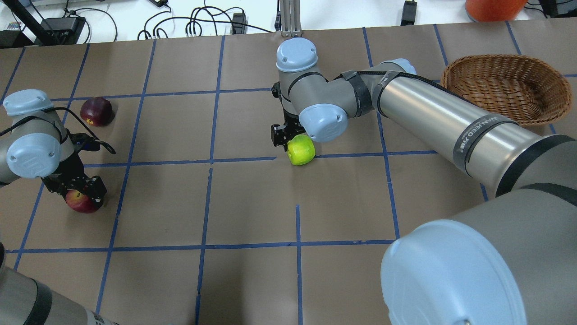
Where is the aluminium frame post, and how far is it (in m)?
(290, 10), 0.974 m
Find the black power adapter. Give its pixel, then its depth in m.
(61, 30), 1.227 m
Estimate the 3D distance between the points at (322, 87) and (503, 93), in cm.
67.0
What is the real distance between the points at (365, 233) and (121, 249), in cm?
61.9
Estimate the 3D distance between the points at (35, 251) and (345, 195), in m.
0.81
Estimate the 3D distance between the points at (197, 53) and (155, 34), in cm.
23.8
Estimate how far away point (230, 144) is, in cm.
91.1
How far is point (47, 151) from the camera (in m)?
0.56
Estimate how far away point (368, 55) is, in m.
1.02
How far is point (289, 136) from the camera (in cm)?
80.3
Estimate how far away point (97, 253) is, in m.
0.80
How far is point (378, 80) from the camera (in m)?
0.54
